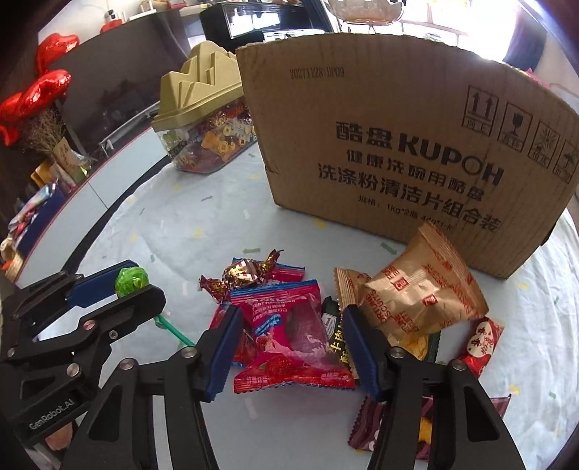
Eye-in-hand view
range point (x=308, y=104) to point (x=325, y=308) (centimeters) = 12.8
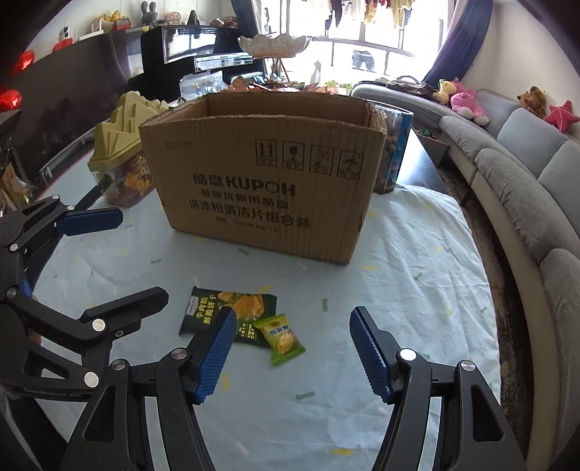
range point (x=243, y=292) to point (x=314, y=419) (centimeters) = 13.9
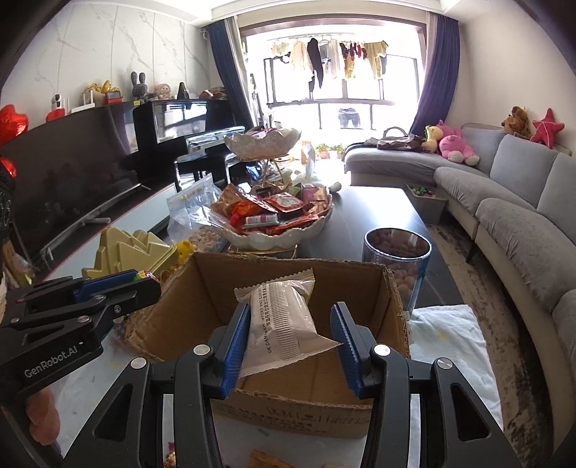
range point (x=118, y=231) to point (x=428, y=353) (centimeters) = 52.5
